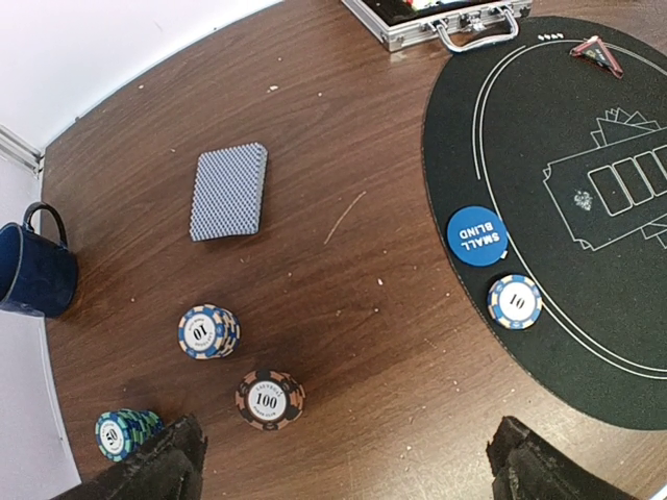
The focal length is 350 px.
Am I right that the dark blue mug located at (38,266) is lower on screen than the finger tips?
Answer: No.
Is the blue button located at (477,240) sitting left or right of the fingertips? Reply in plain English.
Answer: To bring the tool in line with the blue button located at (477,240), nudge it right.
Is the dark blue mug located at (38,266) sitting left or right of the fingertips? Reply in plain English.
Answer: To bring the tool in line with the dark blue mug located at (38,266), nudge it left.
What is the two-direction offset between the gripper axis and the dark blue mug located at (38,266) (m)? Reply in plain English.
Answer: To line the gripper up with the dark blue mug located at (38,266) in its own frame, it should move 0.298 meters left and 0.023 meters down.
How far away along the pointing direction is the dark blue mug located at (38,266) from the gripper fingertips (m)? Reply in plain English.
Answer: Along the gripper's pointing direction, the dark blue mug located at (38,266) lies ahead of the fingertips by 0.162 meters.
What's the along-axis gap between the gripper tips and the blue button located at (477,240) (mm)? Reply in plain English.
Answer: Projected onto the approach axis, the distance from the fingertips to the blue button located at (477,240) comes to 177 millimeters.
